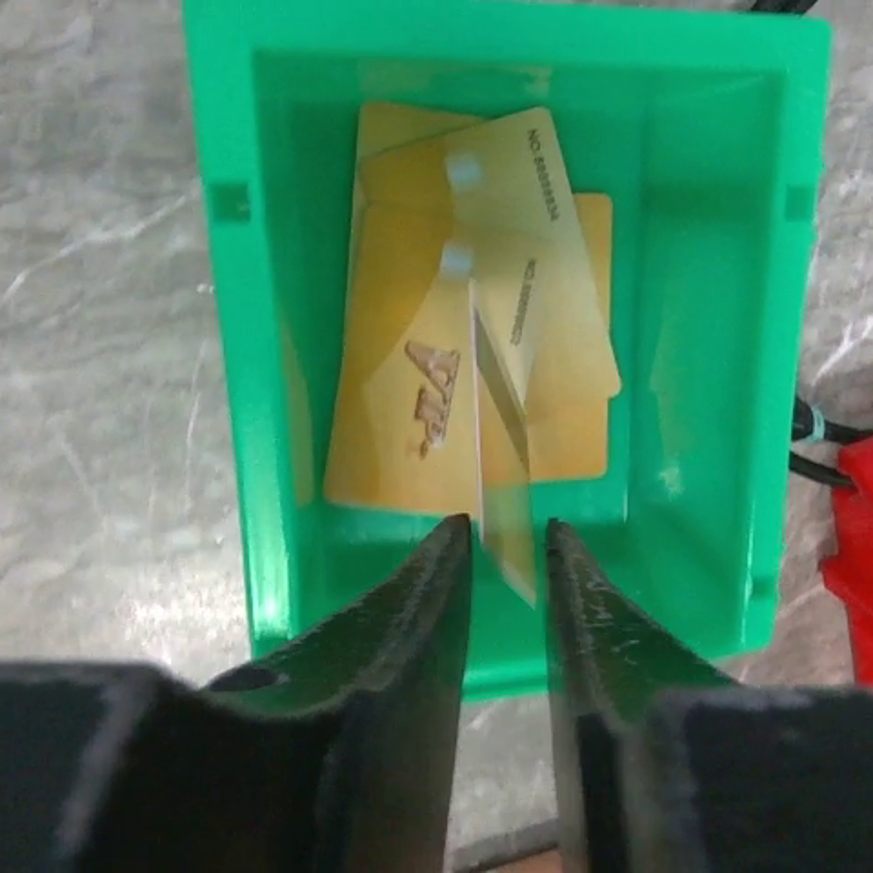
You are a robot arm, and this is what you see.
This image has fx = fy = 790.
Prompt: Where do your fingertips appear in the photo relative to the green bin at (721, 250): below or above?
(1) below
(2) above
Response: 1

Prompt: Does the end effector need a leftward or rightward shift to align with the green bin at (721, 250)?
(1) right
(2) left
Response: 1

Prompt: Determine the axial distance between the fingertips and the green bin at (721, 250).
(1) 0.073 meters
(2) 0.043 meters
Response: 1

